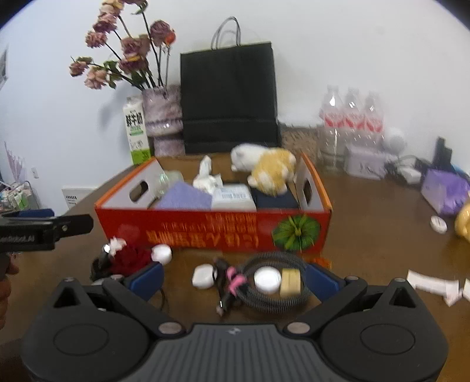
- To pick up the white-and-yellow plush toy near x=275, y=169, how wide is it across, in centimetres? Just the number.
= 6.2
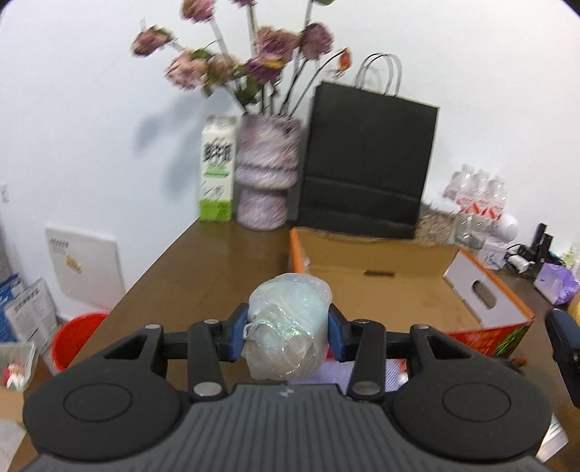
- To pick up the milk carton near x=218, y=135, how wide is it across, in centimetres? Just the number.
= 7.3
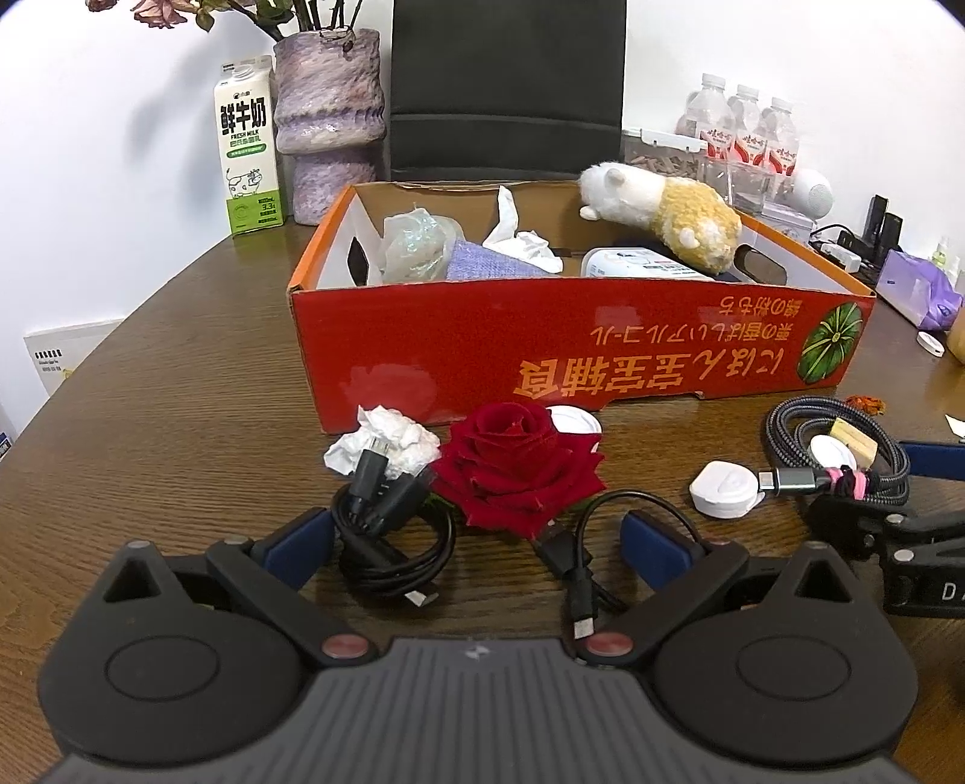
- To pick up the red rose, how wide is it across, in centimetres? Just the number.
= 4.9
